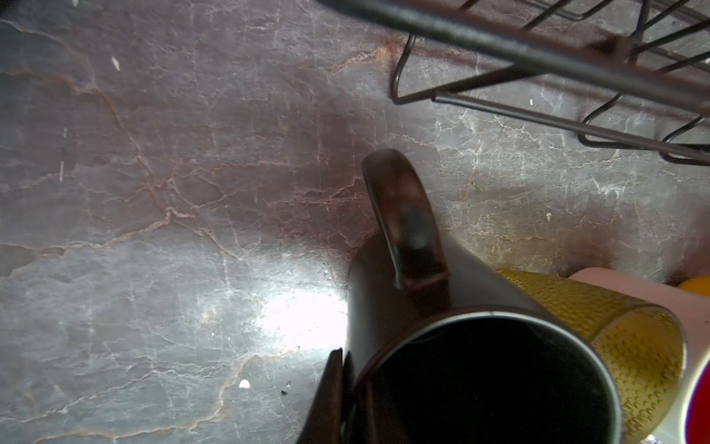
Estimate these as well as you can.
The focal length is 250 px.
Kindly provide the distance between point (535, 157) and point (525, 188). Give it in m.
0.022 meters
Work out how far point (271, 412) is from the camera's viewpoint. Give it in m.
0.168 meters
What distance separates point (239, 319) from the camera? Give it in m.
0.155 meters
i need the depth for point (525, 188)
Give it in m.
0.183 meters
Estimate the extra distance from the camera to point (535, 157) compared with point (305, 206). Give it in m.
0.027 meters
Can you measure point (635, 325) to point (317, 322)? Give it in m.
0.165 meters
